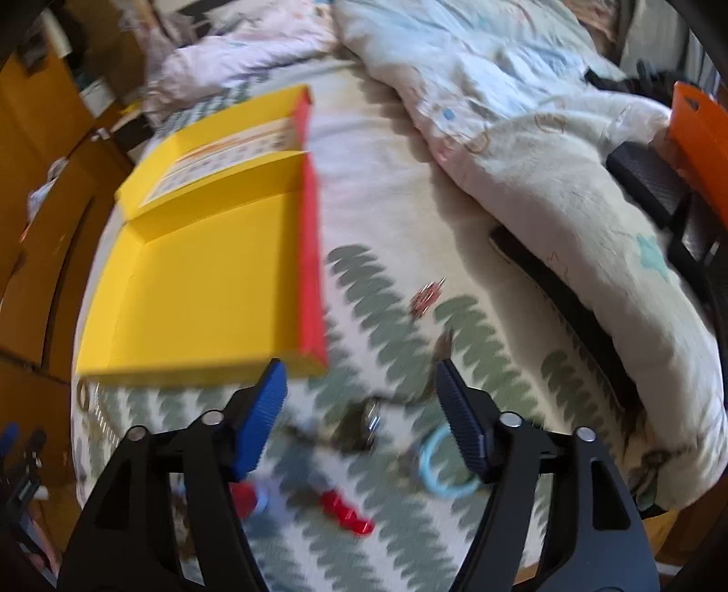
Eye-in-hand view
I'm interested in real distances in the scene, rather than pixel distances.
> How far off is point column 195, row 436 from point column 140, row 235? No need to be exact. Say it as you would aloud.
Forty-six centimetres.
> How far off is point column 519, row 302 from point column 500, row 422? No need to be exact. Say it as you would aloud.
Twenty-two centimetres.
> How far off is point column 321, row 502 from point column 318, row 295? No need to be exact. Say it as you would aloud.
Eighteen centimetres.
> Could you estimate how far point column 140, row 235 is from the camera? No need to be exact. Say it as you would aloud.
Thirty-six centimetres.
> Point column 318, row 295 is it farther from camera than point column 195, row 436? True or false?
True.
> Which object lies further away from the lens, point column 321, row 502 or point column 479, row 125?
Point column 479, row 125.
